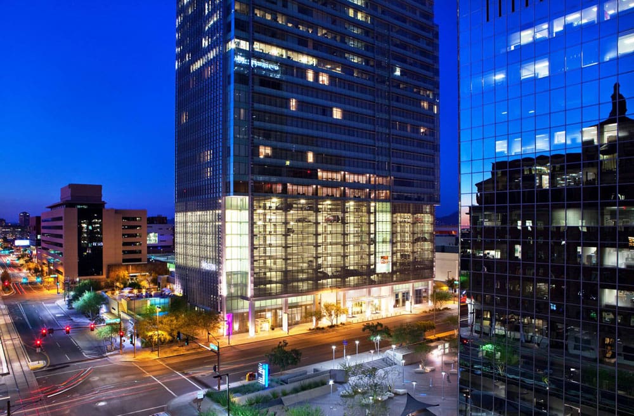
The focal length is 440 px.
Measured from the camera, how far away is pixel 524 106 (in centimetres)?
4003

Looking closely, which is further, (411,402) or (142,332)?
(142,332)

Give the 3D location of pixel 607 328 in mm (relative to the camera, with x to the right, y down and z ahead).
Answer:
(22631, 9349, 34594)

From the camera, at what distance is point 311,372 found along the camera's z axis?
62.0m

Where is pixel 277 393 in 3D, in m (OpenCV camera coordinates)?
(-4.59, 21.46, 51.41)

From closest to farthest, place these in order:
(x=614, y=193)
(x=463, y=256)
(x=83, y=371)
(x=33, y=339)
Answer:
1. (x=614, y=193)
2. (x=463, y=256)
3. (x=83, y=371)
4. (x=33, y=339)

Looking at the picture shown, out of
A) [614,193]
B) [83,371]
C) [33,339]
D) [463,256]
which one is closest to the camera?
[614,193]

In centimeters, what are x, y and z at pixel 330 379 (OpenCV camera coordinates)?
(176, 2214, 5734)

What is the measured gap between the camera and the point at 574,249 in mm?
36781

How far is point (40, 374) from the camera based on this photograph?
6103 cm

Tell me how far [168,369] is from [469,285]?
4397cm

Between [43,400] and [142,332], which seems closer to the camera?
[43,400]

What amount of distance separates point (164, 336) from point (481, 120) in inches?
2297

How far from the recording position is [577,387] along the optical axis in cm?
3578

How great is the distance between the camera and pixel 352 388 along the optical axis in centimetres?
4922

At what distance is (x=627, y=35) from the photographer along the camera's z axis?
34.1 metres

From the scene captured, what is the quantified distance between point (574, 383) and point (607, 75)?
24822mm

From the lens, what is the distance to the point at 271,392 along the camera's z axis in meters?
51.2

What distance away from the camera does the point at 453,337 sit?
76875 mm

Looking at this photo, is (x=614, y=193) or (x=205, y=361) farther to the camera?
(x=205, y=361)

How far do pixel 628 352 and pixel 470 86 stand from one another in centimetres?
2678

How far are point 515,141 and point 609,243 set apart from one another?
11597 millimetres

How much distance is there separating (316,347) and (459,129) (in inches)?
1864
